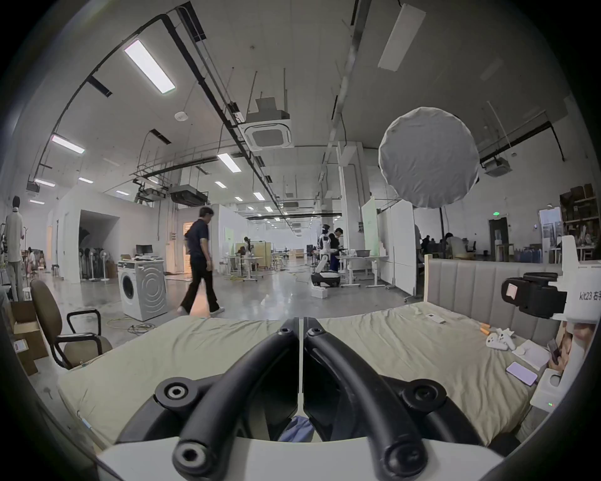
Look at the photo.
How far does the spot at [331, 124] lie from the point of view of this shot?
5178 millimeters

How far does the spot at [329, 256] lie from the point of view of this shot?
4290 millimeters

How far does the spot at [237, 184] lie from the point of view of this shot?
7780 millimeters

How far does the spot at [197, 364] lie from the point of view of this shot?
554 millimeters

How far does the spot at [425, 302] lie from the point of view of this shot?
1138 millimeters

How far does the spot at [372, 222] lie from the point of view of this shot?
4295 millimeters

